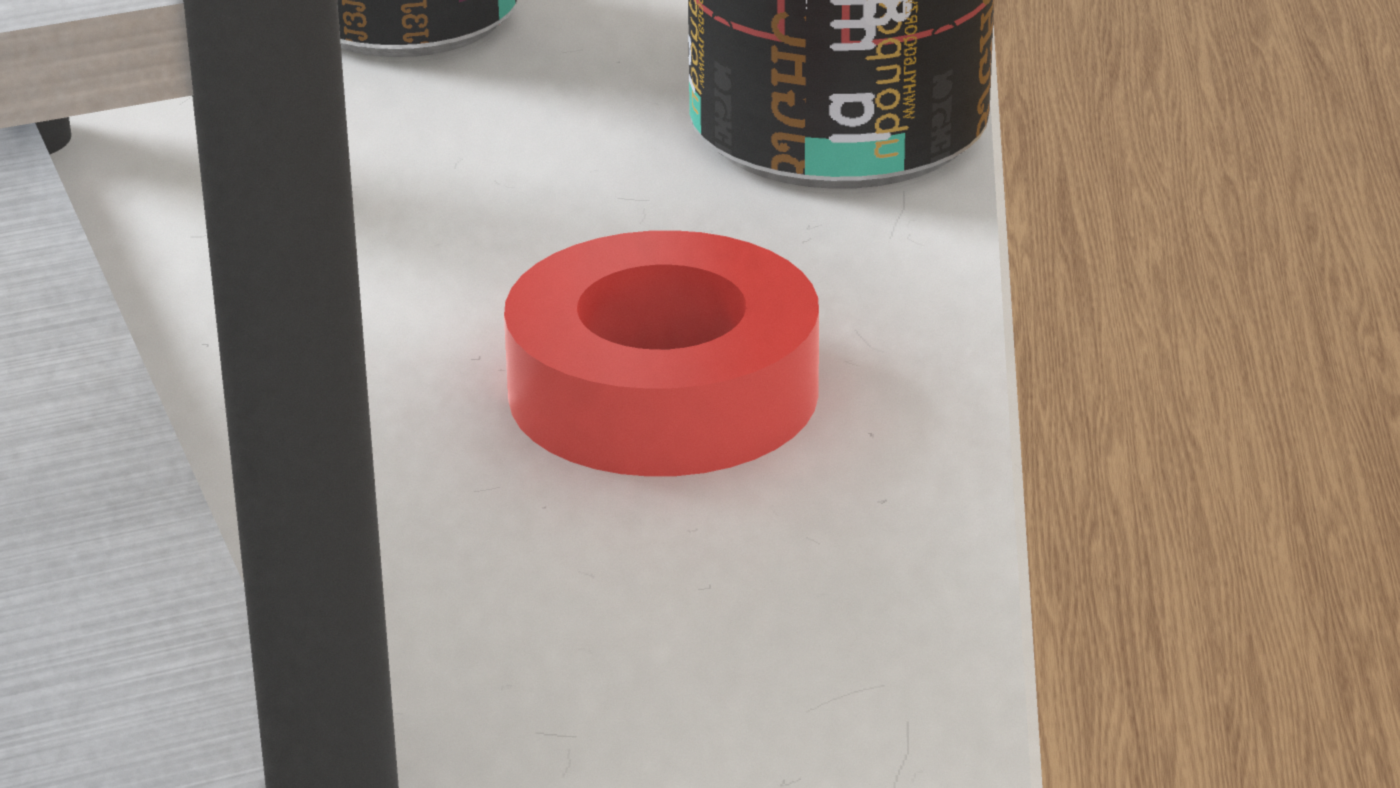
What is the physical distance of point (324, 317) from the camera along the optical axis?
0.438m

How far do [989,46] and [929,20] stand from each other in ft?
0.092

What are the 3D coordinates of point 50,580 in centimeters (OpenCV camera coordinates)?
(-10.9, 3.1, 53.6)

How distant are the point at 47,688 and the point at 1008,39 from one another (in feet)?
6.675

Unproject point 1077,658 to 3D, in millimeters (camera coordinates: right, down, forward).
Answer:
(213, 149, 1799)

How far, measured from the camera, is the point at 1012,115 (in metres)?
2.377

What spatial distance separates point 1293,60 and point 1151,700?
0.834 meters

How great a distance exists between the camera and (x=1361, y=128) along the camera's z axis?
235.2cm

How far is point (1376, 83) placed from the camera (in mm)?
2416

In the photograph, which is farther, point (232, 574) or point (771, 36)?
point (771, 36)

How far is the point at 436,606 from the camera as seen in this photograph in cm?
55.1

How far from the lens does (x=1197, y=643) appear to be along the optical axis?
5.938 ft

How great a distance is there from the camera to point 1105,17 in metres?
2.521

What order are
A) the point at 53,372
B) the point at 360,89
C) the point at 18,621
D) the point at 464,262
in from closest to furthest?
the point at 18,621 < the point at 53,372 < the point at 464,262 < the point at 360,89

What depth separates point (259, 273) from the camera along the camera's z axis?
0.432 metres

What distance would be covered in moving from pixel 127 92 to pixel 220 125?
1.3cm

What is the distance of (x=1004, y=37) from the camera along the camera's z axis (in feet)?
8.176

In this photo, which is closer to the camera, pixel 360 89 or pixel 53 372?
pixel 53 372

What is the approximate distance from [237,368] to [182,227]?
0.765 ft

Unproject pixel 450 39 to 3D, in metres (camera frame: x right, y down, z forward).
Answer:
(-0.058, -0.082, 0.734)

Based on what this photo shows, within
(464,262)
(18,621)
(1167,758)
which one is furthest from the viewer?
(1167,758)

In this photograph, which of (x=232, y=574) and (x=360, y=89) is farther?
(x=360, y=89)

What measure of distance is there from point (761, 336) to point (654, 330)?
37 millimetres
